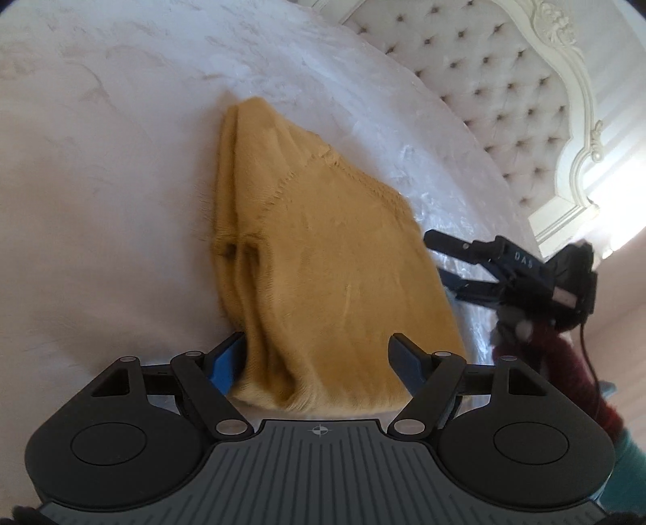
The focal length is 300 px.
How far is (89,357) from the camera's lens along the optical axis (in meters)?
0.083

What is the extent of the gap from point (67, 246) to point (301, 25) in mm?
925

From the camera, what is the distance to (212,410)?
66mm

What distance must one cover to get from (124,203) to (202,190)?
0.162 ft

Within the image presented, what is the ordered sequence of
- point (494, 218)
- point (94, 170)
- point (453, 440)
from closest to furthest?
point (453, 440), point (94, 170), point (494, 218)

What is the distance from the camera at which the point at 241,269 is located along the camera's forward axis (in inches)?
5.56

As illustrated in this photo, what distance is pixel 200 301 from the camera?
128 millimetres

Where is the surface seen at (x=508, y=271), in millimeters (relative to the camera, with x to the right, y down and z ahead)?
(155, 0, 211)

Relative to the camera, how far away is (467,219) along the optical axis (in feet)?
1.944

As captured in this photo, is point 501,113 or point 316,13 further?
point 501,113

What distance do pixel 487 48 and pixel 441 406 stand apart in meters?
1.466

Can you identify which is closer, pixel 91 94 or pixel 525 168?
pixel 91 94

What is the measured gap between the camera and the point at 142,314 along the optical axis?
0.350 ft

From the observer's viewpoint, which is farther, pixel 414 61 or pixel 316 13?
pixel 414 61

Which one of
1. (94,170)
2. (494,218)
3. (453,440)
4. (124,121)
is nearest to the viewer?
(453,440)

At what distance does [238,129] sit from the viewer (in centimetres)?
19.3

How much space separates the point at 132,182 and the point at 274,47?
1.366ft

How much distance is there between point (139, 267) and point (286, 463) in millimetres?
104

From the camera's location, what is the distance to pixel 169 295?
4.70 inches

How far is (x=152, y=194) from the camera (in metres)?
0.137

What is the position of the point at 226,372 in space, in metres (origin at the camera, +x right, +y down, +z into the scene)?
(-0.035, 0.038, 0.105)

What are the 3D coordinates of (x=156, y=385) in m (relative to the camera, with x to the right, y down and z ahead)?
(-0.051, 0.036, 0.080)

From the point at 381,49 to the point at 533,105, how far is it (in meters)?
0.739
